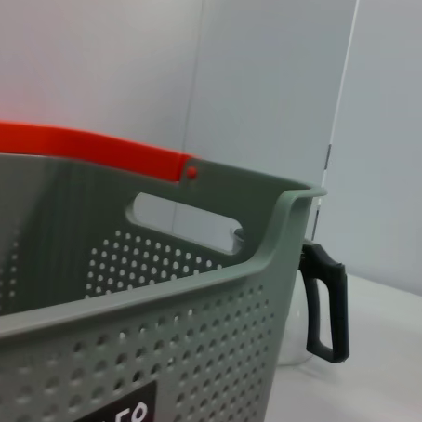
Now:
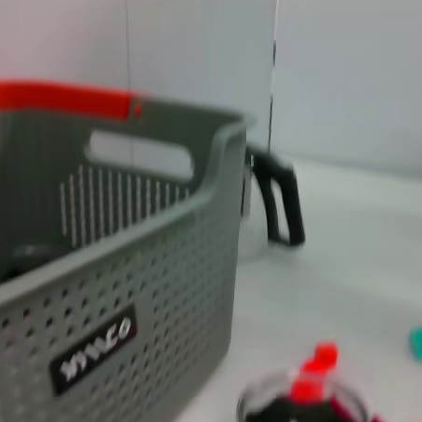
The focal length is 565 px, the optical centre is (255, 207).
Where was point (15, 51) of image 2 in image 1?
[75, 105]
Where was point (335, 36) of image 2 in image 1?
[392, 150]
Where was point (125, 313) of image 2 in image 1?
[143, 394]
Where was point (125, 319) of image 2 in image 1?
[142, 403]
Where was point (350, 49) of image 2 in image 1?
[408, 165]
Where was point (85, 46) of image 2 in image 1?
[146, 114]
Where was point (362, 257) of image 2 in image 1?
[412, 385]
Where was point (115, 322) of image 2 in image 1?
[129, 403]
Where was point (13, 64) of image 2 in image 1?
[70, 117]
